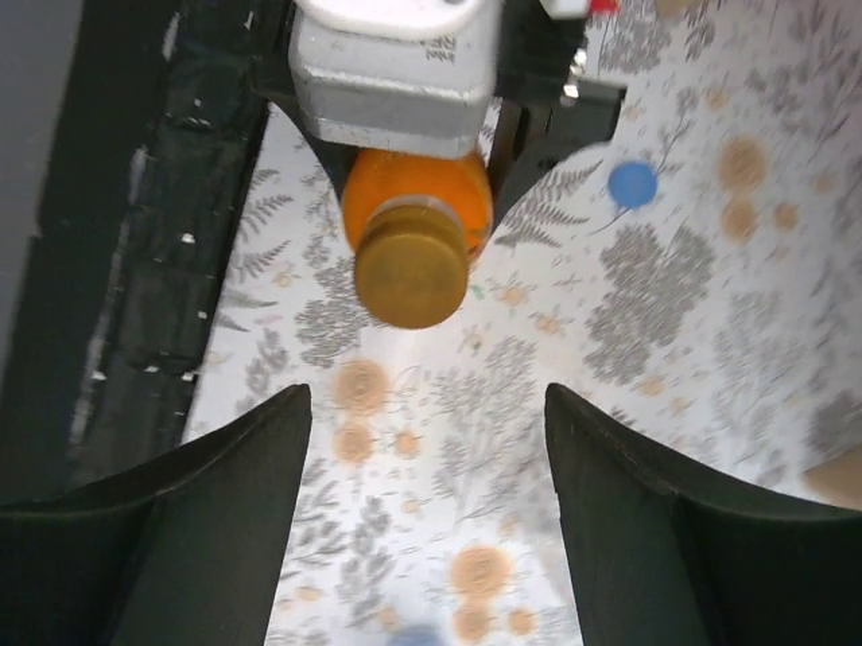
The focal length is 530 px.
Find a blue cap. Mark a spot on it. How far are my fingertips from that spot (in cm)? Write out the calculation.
Where the fingertips would meet: at (426, 397), depth ~ 14.9 cm
Blue cap: at (632, 182), depth ~ 38.1 cm
Ahead = object depth - fingertip depth = 38.1 - 14.9 = 23.2 cm
Right of the fingertips ~ 14.7 cm
Down from the fingertips ~ -12.5 cm
Distance = sqrt(ahead**2 + right**2 + down**2) = sqrt(23.2**2 + 14.7**2 + (-12.5)**2) = 30.2 cm
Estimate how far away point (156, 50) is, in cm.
34.0
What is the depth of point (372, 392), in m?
0.379
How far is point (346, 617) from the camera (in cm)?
39.6
